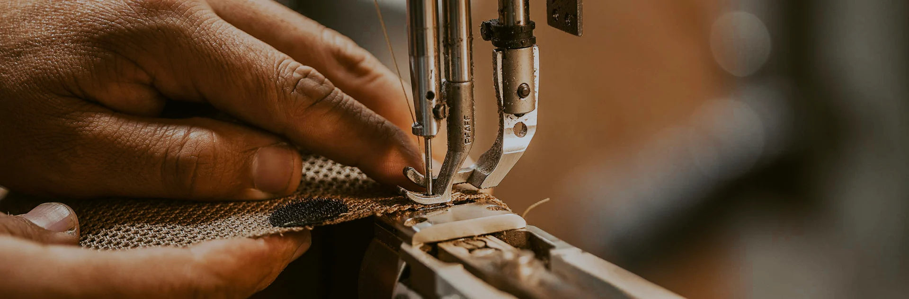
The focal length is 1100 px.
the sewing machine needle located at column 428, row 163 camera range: 300 mm
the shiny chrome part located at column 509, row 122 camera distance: 287 mm
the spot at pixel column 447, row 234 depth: 275 mm
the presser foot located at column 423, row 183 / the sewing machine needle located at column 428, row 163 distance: 11 mm
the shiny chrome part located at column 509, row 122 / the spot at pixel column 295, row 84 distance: 70 mm
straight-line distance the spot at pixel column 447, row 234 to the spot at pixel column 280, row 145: 74 mm
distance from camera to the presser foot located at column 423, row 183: 309 mm
